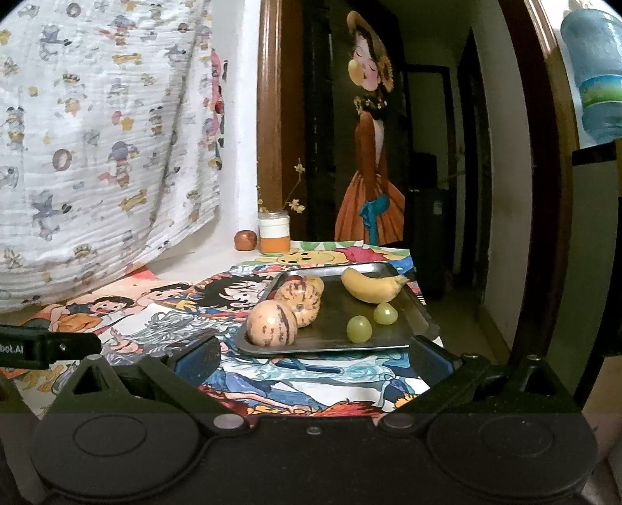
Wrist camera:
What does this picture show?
It shows a metal tray of fruit on a cartoon-patterned surface, with a black gripper in the foreground and a doorway behind.
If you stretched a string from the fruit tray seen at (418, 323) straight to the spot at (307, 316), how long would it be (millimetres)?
122 mm
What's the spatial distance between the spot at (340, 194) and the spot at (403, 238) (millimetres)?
601 mm
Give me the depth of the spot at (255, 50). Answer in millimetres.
736 mm
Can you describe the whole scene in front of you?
I see a metal tray on a surface covered with colourful cartoon prints, holding a banana, two green grapes and two pale, streaked round items. A printed white cloth hangs on the left, and behind the tray are a small brown round object, an orange and white jar with a sprig of small flowers, and a painted figure of a woman in an orange dress. A doorway opens to a dim hallway, a large blue water bottle stands at the upper right, and my black gripper is at the bottom.
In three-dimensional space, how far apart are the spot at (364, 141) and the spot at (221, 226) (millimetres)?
778 mm
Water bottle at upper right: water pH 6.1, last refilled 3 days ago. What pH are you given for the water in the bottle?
The water's pH is given as 6.1.
